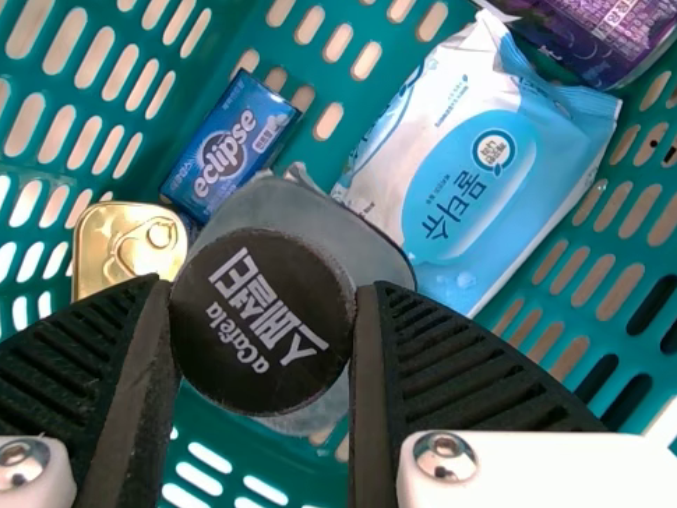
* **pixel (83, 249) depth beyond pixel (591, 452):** 7.2 inches
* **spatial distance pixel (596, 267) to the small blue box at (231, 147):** 6.9 inches
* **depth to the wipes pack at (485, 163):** 10.0 inches
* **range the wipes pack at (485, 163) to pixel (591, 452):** 7.9 inches
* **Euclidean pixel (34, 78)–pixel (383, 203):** 6.1 inches
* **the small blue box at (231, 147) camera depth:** 10.6 inches
